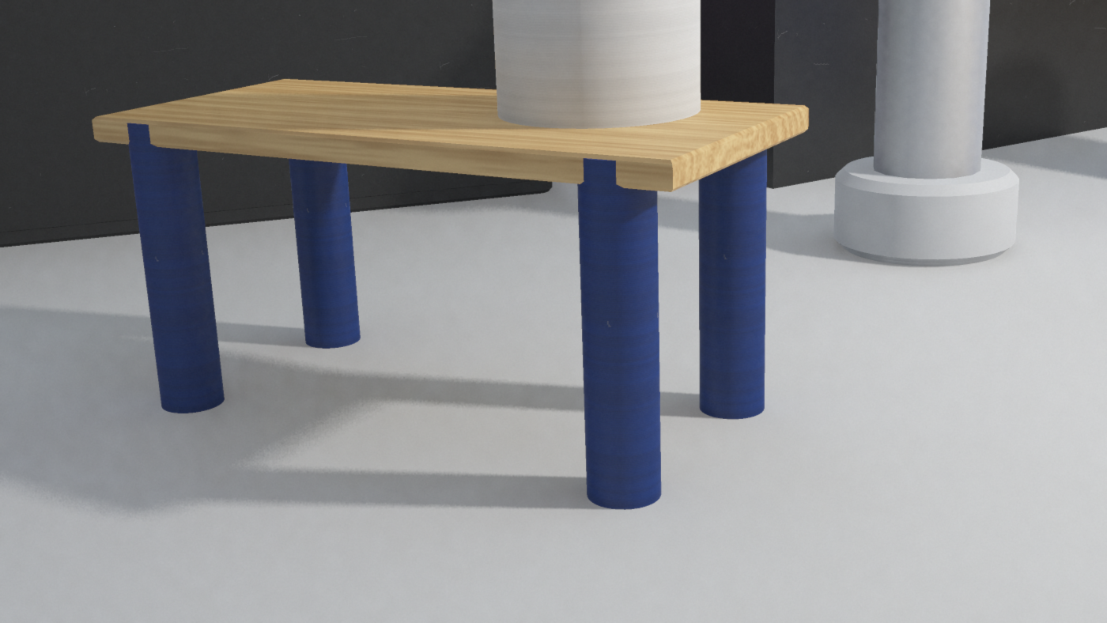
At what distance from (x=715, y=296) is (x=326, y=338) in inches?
6.32

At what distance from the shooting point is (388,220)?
27.86 inches

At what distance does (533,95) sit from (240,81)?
0.33 metres

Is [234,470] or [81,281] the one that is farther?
[81,281]

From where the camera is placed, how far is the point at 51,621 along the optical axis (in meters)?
0.33

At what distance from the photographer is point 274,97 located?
18.28 inches

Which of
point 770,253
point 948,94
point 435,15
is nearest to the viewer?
point 948,94

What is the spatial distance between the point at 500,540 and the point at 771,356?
0.16m

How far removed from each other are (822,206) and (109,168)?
0.35 metres

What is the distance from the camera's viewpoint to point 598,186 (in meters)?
0.35

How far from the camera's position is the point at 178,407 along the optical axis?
0.45m

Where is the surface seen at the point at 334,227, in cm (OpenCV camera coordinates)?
(-7.9, -3.0, 50.0)

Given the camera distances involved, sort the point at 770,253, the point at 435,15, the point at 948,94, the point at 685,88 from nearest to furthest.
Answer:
the point at 685,88 → the point at 948,94 → the point at 770,253 → the point at 435,15

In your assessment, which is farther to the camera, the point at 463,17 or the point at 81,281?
the point at 463,17

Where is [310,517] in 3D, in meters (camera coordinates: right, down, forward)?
(-0.065, 0.055, 0.374)

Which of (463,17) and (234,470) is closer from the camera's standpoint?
(234,470)

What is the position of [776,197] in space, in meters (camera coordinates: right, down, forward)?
(0.116, -0.060, 0.727)

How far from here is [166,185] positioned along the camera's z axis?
0.43 meters

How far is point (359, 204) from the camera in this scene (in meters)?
0.73

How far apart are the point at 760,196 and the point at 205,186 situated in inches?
14.53

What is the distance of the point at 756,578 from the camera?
0.33 meters

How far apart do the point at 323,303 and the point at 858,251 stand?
238 millimetres

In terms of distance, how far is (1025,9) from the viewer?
820 mm
